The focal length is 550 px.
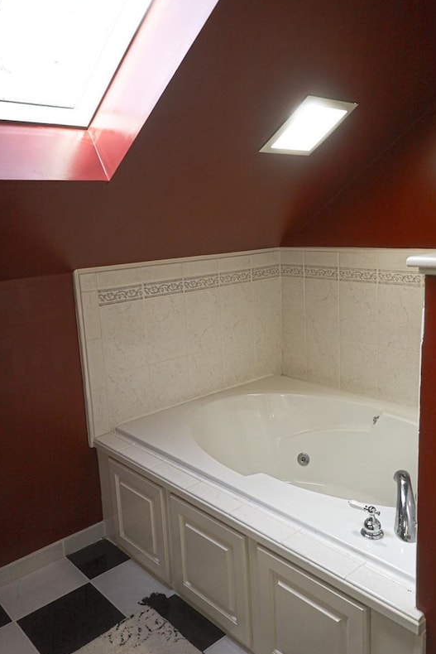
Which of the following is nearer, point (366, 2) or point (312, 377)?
point (366, 2)

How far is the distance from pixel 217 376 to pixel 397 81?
5.70 feet

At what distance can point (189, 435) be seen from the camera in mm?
2603

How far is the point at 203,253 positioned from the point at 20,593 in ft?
5.82

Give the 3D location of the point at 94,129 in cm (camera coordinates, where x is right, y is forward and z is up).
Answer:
(-46, 207, 74)

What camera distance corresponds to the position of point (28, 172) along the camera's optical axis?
1.90 metres

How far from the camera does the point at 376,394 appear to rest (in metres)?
2.90

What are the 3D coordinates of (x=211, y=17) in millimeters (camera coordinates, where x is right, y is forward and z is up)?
(-18, 1496, 849)

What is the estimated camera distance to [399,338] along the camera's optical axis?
2.72 meters

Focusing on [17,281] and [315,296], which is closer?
[17,281]

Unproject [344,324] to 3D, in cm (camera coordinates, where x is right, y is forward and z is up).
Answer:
(68, 298, 1)

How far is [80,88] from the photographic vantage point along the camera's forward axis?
202cm

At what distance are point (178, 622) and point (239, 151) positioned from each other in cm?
187

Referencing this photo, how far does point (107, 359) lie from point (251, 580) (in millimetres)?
1218

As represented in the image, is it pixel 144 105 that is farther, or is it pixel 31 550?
pixel 31 550

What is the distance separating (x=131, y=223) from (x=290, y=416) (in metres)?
1.36

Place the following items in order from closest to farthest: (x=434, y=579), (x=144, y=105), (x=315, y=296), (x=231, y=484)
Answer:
(x=434, y=579) < (x=144, y=105) < (x=231, y=484) < (x=315, y=296)

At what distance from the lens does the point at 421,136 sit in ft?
8.15

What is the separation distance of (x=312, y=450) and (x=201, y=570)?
0.96 meters

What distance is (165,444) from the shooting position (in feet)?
8.22

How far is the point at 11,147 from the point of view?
193cm

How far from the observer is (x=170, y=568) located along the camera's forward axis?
2.38 meters

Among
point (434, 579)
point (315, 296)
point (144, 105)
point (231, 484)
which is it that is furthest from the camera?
point (315, 296)
